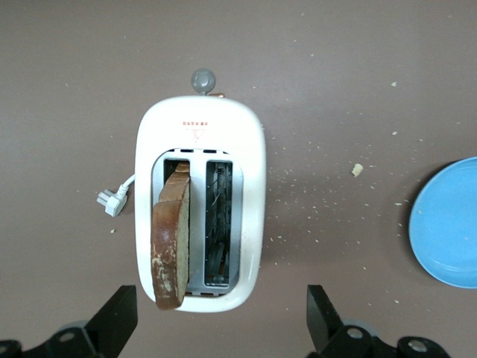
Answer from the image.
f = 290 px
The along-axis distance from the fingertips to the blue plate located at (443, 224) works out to 27 centimeters.
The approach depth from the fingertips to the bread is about 5 centimeters.
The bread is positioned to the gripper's left.
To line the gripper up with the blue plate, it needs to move 31 centimeters to the right.
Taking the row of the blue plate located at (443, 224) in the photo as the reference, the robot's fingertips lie below it.
